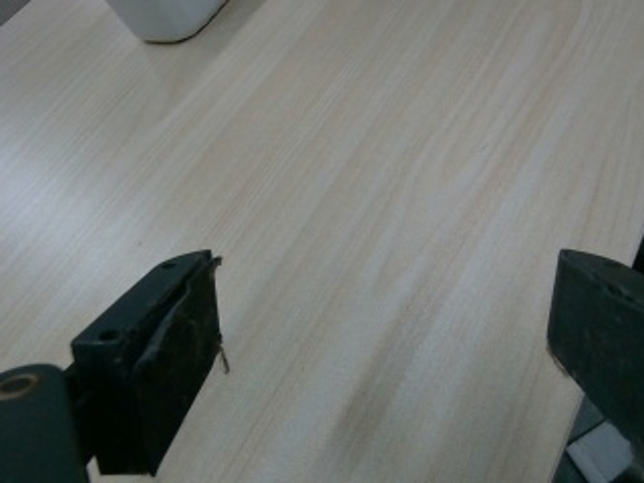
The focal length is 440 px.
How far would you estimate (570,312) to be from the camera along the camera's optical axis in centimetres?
8.6

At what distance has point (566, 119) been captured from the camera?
6.17 inches

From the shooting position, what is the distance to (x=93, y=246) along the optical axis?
0.716 ft

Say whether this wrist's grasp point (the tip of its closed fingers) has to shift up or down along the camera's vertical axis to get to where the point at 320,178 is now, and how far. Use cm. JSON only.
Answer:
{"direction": "up", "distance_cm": 3.5}

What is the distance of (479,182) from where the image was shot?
0.16 m

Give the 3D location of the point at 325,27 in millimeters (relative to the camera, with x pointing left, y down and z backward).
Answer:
(-2, -122, -248)

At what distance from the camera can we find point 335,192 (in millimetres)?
180

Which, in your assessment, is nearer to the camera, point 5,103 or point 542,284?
point 542,284

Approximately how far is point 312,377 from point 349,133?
10.7cm

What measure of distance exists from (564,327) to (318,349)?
79 millimetres

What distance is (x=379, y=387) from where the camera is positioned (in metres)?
0.13

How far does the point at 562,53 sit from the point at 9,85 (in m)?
0.41

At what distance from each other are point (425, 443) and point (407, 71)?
0.525ft

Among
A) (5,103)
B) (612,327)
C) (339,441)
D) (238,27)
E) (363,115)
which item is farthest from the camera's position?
(5,103)

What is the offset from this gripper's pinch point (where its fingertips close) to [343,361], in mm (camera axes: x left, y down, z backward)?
(10, 31, -28)

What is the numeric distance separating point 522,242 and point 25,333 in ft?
0.70

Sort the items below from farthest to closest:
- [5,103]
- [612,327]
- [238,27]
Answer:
[5,103] > [238,27] > [612,327]

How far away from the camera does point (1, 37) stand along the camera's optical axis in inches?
17.56

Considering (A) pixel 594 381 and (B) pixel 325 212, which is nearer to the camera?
(A) pixel 594 381

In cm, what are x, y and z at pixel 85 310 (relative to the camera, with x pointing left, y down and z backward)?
(10.3, 3.0, -19.6)

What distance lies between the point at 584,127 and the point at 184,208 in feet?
0.56

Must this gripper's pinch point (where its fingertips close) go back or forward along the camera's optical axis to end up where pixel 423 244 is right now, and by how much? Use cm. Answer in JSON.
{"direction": "forward", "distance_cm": 3.9}

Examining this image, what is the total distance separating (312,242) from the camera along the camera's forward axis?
17.0cm

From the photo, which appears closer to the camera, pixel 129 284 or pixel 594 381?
pixel 594 381

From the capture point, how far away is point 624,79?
0.513 ft

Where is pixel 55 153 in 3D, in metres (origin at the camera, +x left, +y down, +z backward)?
(0.165, -0.055, -0.281)

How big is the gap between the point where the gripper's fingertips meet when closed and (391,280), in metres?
0.04
